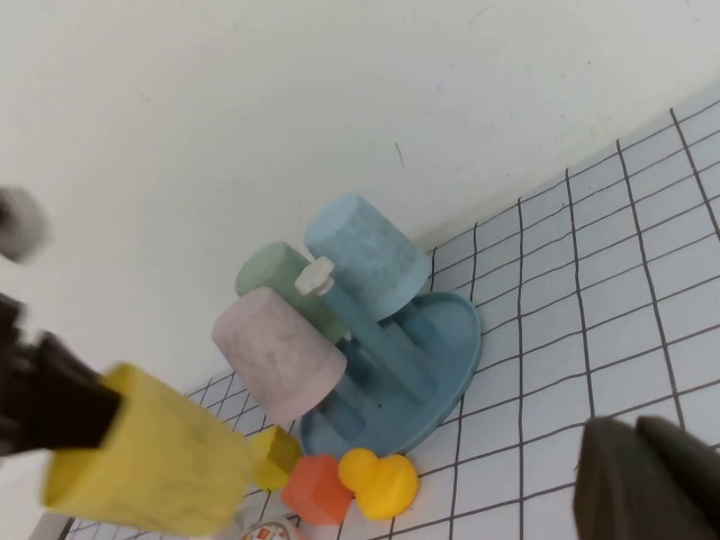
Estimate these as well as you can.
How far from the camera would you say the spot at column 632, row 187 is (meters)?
0.490 m
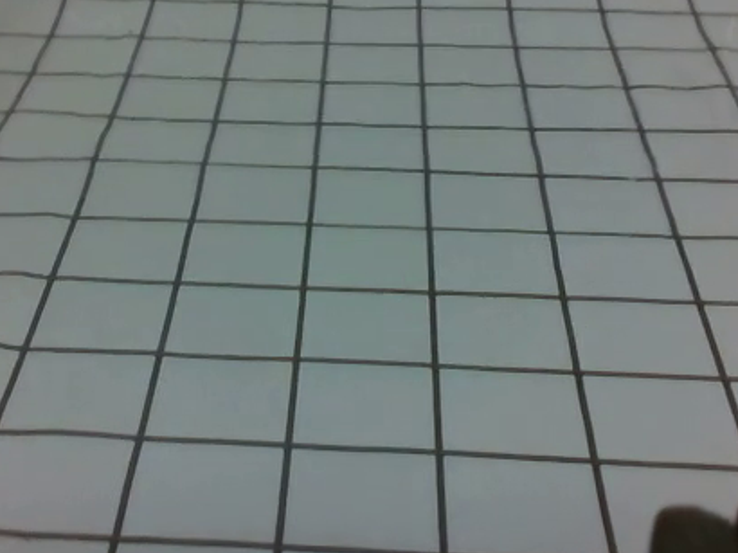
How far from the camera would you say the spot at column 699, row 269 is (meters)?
0.397 m
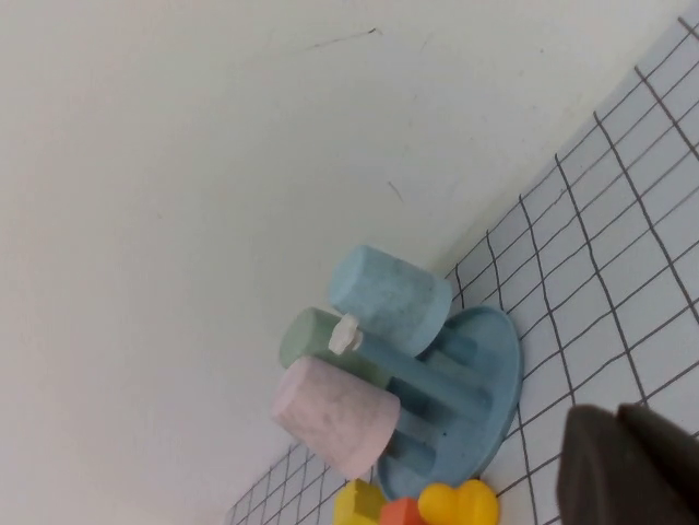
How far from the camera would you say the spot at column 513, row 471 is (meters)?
0.420 m
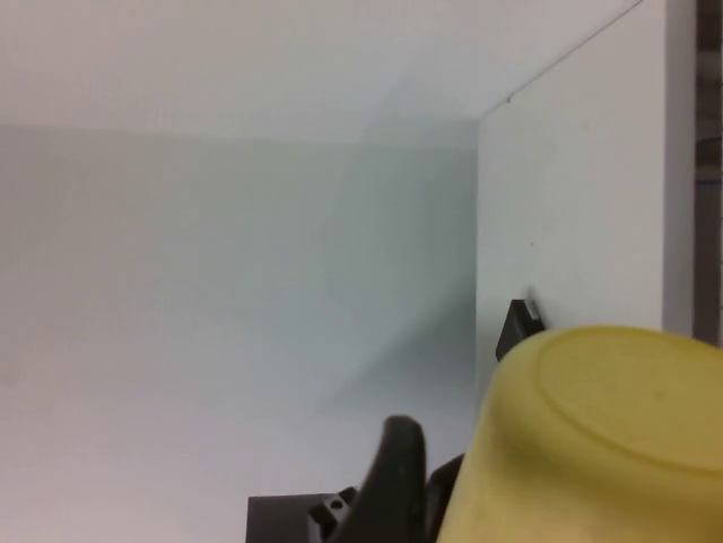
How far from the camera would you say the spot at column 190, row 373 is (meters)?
1.099 m
